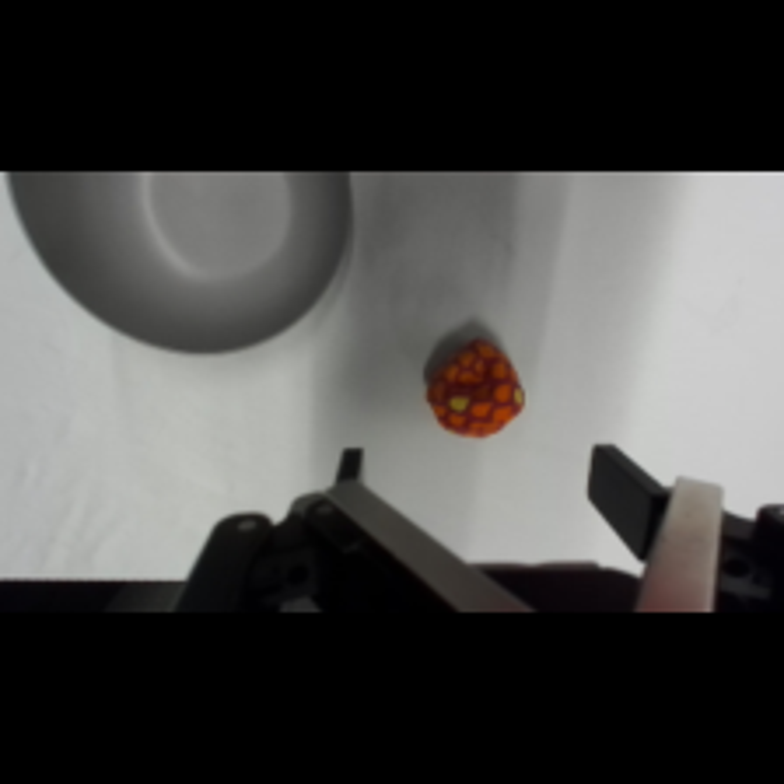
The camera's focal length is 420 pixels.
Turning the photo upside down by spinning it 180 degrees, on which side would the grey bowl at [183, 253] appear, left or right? Right
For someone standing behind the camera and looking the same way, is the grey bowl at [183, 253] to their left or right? Left
